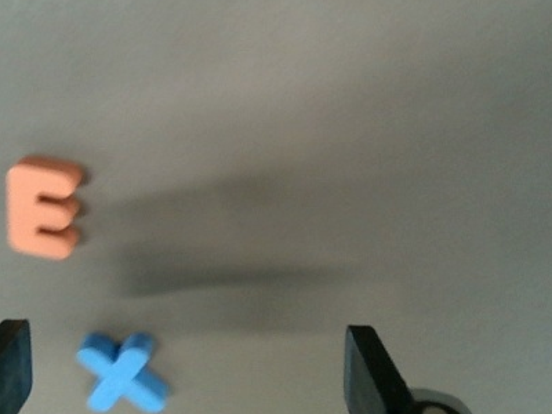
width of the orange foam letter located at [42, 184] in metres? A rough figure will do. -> Approx. 0.02 m
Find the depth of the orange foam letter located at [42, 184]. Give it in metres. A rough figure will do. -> Approx. 0.16 m
